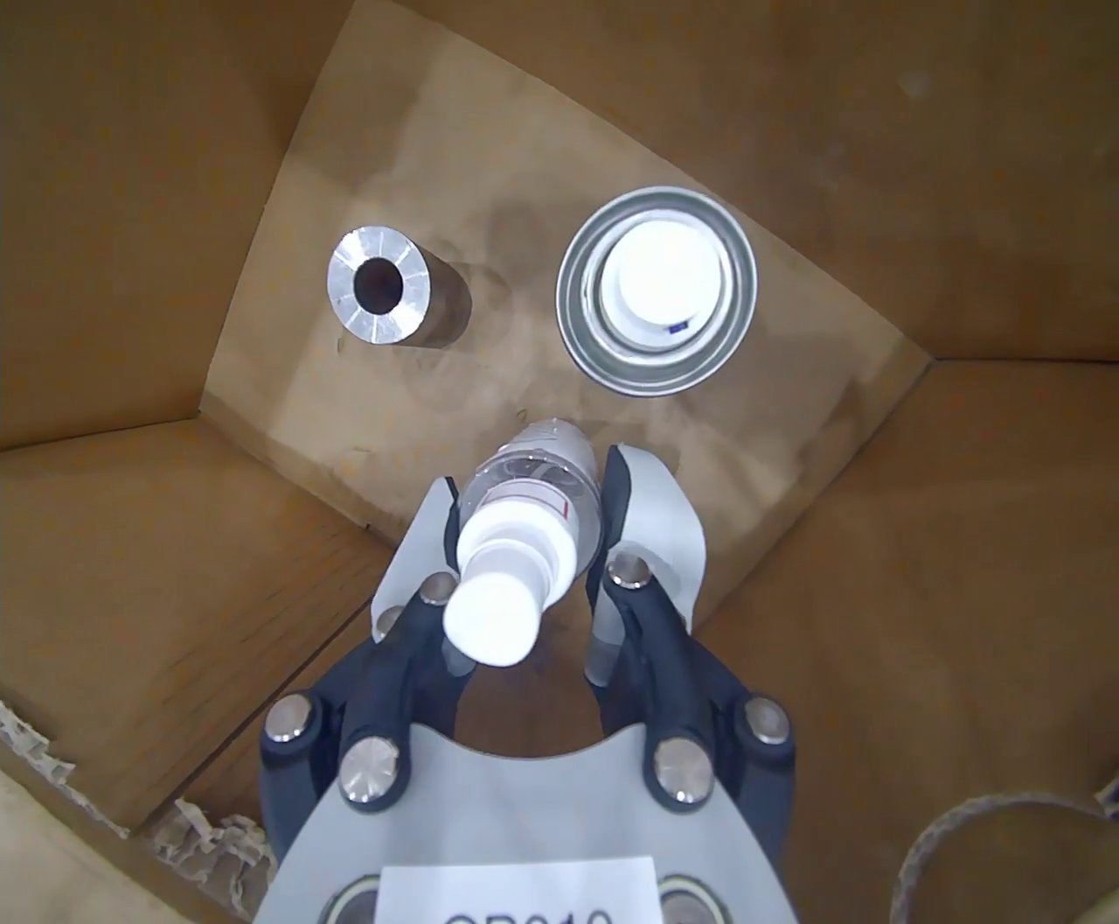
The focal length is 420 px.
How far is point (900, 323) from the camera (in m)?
0.16
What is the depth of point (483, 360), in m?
0.20
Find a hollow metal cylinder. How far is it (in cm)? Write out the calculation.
Pixel: (380, 284)
Opposite edges: (364, 341), (426, 250)
Size in pixels = √((426 − 364)² + (341 − 250)²) = 110 px
True size ≈ 3.8 cm
Depth = focal length × true size / size in pixels = 420 × 3.8 / 110 = 14.5 cm
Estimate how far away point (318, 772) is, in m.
0.07
